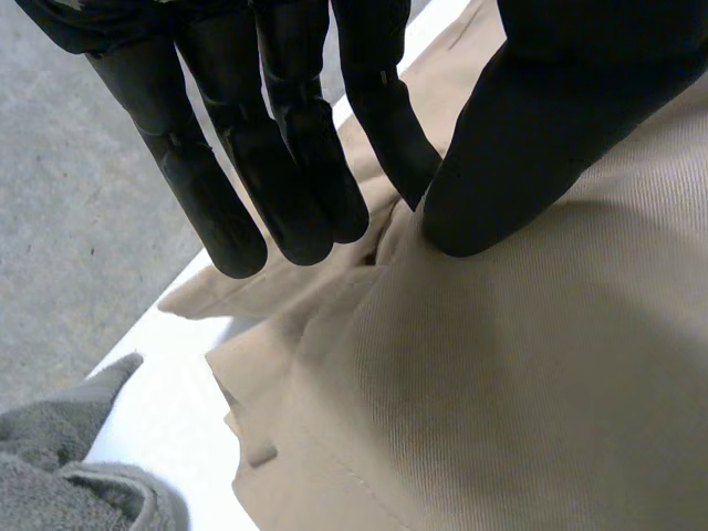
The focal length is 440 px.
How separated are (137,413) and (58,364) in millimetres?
280

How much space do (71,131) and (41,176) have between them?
0.07 m

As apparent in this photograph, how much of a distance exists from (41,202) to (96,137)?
10.2 cm

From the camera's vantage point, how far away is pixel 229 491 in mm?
217

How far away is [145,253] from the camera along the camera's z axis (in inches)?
22.86

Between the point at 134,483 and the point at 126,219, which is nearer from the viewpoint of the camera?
the point at 134,483

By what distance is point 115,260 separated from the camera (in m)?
0.56

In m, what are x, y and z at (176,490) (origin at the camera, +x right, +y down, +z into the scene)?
(-0.101, 0.126, 0.244)

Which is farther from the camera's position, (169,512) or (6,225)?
(6,225)

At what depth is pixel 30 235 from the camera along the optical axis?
0.51 metres

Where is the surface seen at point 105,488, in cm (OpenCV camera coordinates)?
(-13.7, 12.0, 23.6)

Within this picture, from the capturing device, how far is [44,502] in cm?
23.8

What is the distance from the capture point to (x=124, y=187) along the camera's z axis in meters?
0.56

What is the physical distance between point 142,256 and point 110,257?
3.8cm

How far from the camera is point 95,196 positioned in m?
0.54

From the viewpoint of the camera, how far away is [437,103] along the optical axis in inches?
14.41

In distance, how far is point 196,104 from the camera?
0.58 m

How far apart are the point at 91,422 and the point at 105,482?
160mm

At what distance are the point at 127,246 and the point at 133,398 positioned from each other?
0.851ft

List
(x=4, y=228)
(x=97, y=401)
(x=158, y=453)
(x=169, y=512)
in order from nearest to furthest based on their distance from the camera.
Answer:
(x=169, y=512), (x=158, y=453), (x=97, y=401), (x=4, y=228)

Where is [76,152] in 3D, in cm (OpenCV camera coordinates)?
(-33.9, -14.3, 52.5)

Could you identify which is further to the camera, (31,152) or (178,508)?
(31,152)

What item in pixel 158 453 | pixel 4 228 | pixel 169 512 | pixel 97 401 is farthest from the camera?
pixel 4 228
